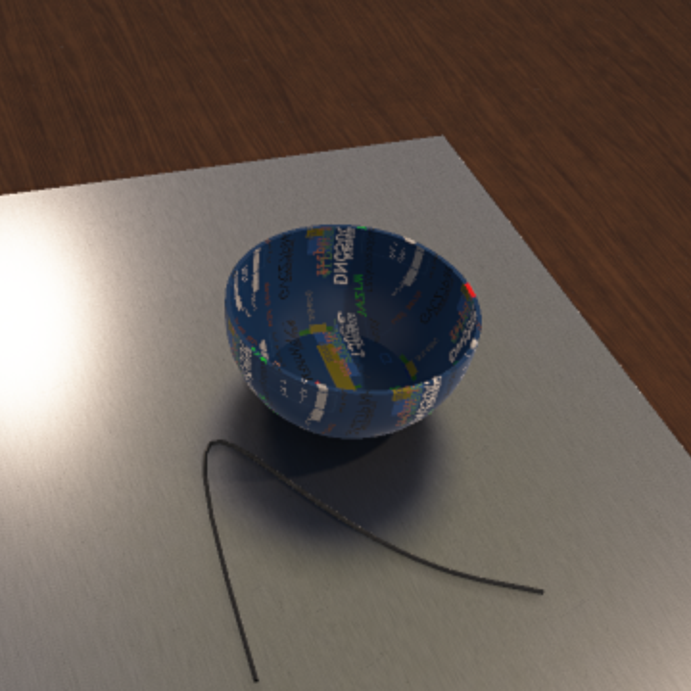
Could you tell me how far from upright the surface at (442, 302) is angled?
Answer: 14°.
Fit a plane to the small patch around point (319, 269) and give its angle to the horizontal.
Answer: 71°.
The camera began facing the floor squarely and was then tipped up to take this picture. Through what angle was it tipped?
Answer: 48°.
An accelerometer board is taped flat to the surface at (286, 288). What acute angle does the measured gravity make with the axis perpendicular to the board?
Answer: 64°.
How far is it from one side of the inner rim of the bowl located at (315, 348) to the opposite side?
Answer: 20.1cm.
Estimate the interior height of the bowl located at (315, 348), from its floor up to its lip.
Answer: 8.9cm.
